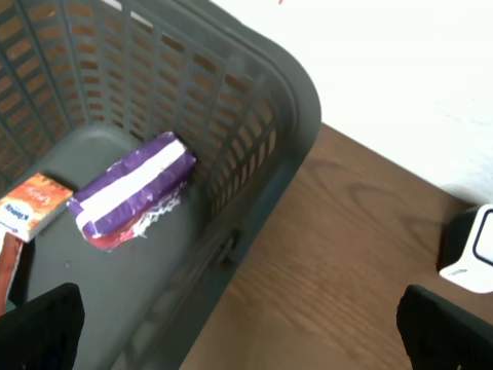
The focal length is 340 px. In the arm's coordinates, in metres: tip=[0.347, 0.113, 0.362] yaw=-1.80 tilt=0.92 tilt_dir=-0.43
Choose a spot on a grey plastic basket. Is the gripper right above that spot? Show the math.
Grey plastic basket: at (34, 70)
Spot straight below the gripper: (190, 322)
Offset right in the picture ≈ -0.167 m
Offset up in the picture ≈ 0.243 m
Picture right, in the arm's axes = (cos(yaw), sin(yaw)) = (cos(-1.80), sin(-1.80)) = (-0.227, -0.974)
Picture up, in the arm's axes = (-sin(yaw), cos(yaw)) = (0.974, -0.227)
Move = offset right × picture right + offset up × picture up = -0.167 × (-0.227, -0.974) + 0.243 × (0.974, -0.227) = (0.275, 0.107) m
Goal = tip + move = (0.347, 0.113) + (0.275, 0.107) = (0.622, 0.220) m
Length of the move = √(0.275² + 0.107²) = 0.295 m
Lined up (within 0.02 m)? 0.295 ≥ 0.02, so no
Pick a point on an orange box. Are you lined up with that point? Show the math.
Orange box: at (23, 212)
Spot straight below the gripper: (190, 322)
Offset right in the picture ≈ -0.169 m
Offset up in the picture ≈ 0.118 m
Picture right, in the arm's axes = (cos(yaw), sin(yaw)) = (cos(-1.80), sin(-1.80)) = (-0.227, -0.974)
Picture up, in the arm's axes = (-sin(yaw), cos(yaw)) = (0.974, -0.227)
Move = offset right × picture right + offset up × picture up = -0.169 × (-0.227, -0.974) + 0.118 × (0.974, -0.227) = (0.153, 0.138) m
Goal = tip + move = (0.347, 0.113) + (0.153, 0.138) = (0.500, 0.251) m
Length of the move = √(0.153² + 0.138²) = 0.206 m
Lined up (within 0.02 m)? 0.206 ≥ 0.02, so no
